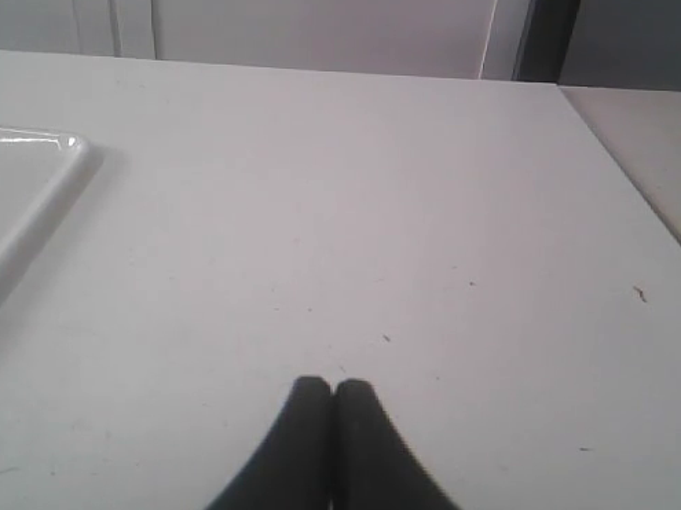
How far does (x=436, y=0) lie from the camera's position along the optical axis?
1119 millimetres

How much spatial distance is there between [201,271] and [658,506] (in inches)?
10.69

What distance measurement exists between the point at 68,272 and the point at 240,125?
0.24 meters

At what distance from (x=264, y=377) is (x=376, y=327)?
7.3cm

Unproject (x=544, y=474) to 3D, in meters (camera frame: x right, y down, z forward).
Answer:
(0.092, 0.100, 0.311)

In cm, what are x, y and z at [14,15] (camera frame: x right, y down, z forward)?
(-53.8, -39.5, 112.3)

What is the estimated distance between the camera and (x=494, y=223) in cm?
48.9

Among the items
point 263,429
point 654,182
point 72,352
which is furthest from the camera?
point 654,182

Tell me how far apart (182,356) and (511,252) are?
230mm

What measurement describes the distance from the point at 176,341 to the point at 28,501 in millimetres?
108

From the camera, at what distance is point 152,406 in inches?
12.87

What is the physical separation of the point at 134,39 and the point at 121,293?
0.88m

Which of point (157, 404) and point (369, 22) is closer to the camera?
point (157, 404)

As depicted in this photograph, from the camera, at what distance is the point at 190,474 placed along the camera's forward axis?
29.7 cm

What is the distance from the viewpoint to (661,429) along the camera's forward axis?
340 millimetres

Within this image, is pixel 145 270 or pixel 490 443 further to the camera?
pixel 145 270

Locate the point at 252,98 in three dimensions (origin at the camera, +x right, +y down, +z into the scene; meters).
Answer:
(-0.084, -0.150, 0.646)

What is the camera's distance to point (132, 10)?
1.12 m

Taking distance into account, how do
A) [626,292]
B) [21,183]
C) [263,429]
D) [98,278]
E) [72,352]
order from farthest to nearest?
1. [21,183]
2. [626,292]
3. [98,278]
4. [72,352]
5. [263,429]

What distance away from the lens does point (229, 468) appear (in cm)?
30.1

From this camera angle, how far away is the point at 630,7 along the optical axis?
1.03 meters

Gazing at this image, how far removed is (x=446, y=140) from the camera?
598mm

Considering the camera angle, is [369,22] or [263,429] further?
[369,22]
